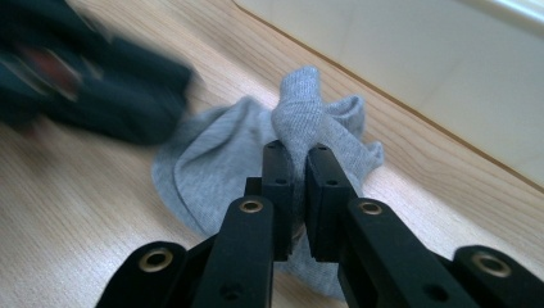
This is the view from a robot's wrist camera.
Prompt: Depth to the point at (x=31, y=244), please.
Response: Approx. 134 mm.

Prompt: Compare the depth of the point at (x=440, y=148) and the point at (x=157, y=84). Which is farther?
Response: The point at (x=440, y=148).

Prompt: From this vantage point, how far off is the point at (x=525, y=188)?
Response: Approx. 151 mm.

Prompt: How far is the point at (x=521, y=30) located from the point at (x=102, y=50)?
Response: Approx. 157 mm.

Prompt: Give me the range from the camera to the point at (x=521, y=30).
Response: Approx. 102 mm.

